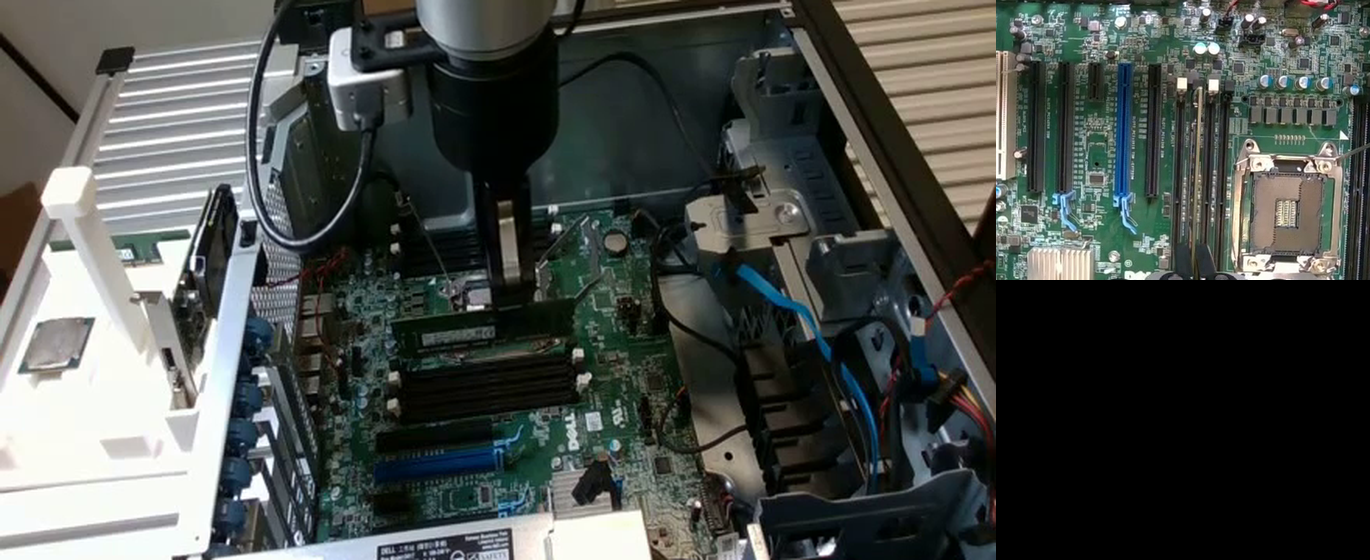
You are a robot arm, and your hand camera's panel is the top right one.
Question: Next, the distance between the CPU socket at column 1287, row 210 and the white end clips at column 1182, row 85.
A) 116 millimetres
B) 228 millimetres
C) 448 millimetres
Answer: A

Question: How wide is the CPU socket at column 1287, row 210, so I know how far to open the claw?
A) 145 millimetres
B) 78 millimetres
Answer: B

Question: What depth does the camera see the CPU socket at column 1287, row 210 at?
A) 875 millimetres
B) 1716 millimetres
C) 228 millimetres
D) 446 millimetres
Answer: C

